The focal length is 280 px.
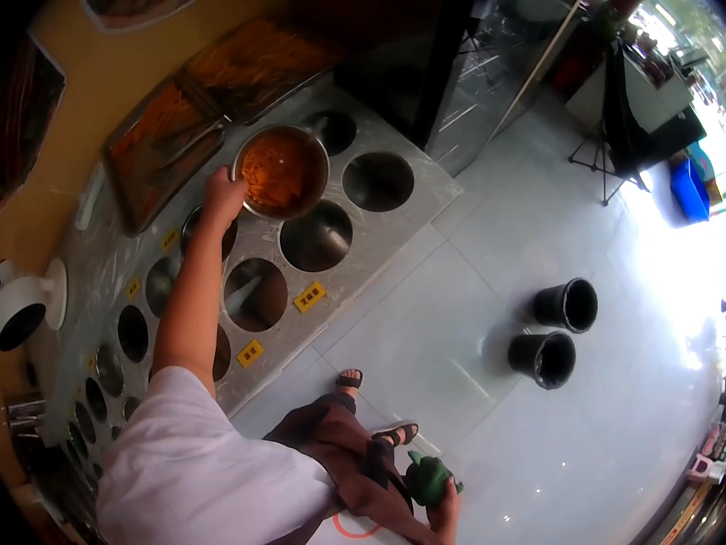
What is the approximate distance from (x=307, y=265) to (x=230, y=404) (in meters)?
0.426

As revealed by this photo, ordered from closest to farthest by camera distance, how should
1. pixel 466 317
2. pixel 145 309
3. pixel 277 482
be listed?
pixel 277 482 < pixel 145 309 < pixel 466 317

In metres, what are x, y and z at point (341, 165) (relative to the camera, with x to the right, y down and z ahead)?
(-0.047, -0.228, 0.566)

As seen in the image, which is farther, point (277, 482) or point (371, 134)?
point (371, 134)

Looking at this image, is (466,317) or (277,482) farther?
(466,317)

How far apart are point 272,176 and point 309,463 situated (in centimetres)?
44.7

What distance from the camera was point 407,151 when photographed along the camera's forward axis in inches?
22.06

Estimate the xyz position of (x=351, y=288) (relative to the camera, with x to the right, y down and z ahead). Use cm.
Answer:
(-2.2, 3.0, 52.0)

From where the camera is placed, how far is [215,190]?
355 mm

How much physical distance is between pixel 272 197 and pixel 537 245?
4.414 feet

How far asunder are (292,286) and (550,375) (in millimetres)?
1112

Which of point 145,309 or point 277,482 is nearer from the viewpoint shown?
point 277,482

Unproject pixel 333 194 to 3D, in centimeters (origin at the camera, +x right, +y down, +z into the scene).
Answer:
(-6.1, -15.8, 55.4)

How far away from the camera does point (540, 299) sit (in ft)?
3.891

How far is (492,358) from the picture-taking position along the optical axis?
122.4 centimetres

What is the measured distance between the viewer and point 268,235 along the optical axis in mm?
537

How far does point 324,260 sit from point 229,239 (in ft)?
0.993

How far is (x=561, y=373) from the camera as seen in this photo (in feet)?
3.116

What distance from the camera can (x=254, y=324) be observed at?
2.160ft

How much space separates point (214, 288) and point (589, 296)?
140.0 centimetres

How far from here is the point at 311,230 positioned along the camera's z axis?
768 millimetres

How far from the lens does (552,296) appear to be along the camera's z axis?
1.099 metres

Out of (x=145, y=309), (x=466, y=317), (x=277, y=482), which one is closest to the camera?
(x=277, y=482)
